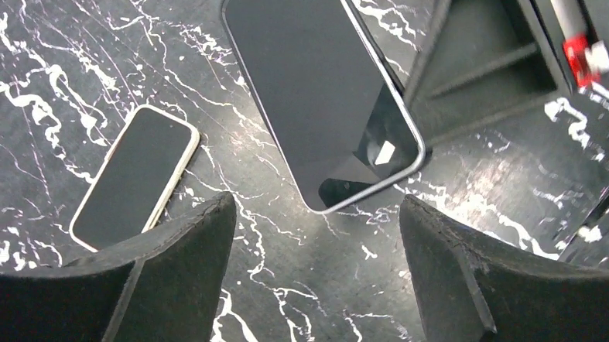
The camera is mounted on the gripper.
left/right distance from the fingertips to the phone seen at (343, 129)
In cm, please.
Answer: right: 1.3 cm
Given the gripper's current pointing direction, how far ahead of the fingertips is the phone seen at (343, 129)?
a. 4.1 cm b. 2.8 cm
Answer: a.
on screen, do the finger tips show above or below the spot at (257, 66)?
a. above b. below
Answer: b.
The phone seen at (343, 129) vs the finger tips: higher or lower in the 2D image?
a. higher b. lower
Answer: a.
